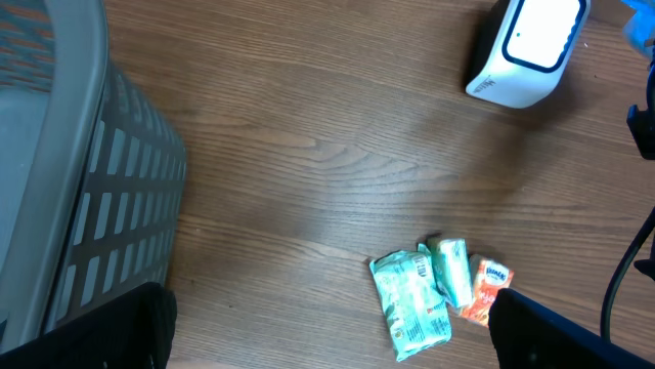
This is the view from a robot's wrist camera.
1. Operator here: in the gripper camera, should I jog up or down to aim at the grey slatted basket at 55,122? Answer in a sentence.
In the camera picture, the jaws need to travel toward the grey slatted basket at 55,122 by going up.
2. does the tool need to go right to center on the grey slatted basket at 55,122
(yes/no)
No
3. What's the lateral misalignment of the orange packet at 492,275 relative to the jaws? Answer in a sentence.
Taken left-right from the claw, the orange packet at 492,275 is located 19.5 cm to the right.
4. What is the projected distance from the fingertips to the orange packet at 492,275 along the approach direction? Answer in a sentence.
Ignoring sideways offset, the orange packet at 492,275 is ahead of the fingertips along the tool axis by 23.7 cm.
5. how far till the fingertips are even with the grey slatted basket at 55,122
Answer in a sentence.
Along the tool axis, the grey slatted basket at 55,122 sits beyond the tool tip by 4.8 cm.
